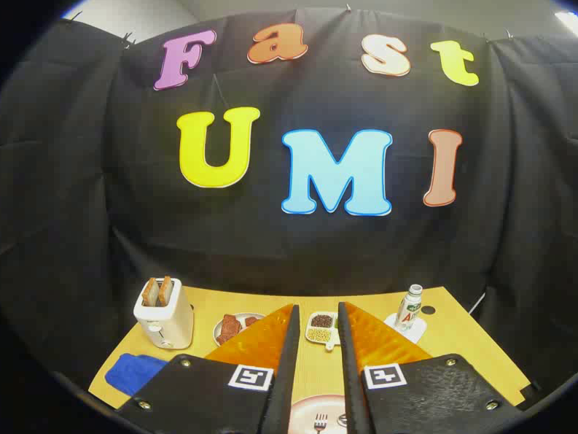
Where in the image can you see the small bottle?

(409, 307)

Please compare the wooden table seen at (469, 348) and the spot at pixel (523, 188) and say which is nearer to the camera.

The wooden table seen at (469, 348)

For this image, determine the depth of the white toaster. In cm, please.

46.1 centimeters

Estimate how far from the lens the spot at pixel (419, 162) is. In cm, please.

64.7 centimeters

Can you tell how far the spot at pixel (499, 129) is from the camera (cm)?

56.4 centimeters

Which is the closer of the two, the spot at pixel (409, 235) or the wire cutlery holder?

Wire cutlery holder not found

